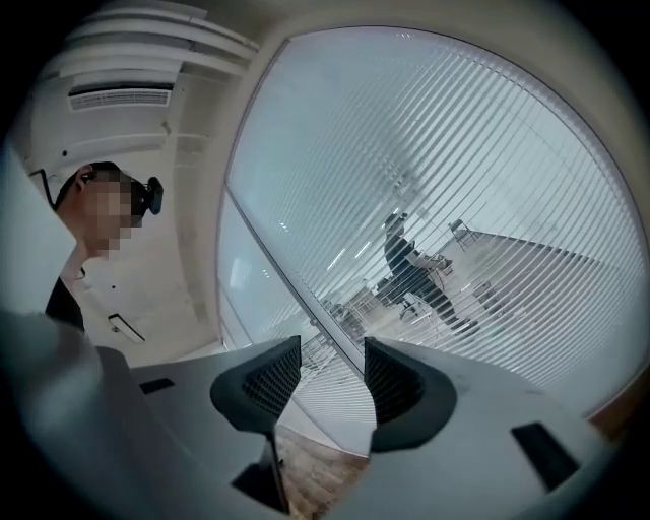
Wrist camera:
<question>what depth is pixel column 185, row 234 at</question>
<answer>155.0 centimetres</answer>
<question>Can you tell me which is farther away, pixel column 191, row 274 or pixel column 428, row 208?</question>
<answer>pixel column 191, row 274</answer>
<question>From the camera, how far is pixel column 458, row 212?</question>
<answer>26.1 centimetres</answer>
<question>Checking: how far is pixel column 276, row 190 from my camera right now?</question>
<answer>58.0 centimetres</answer>
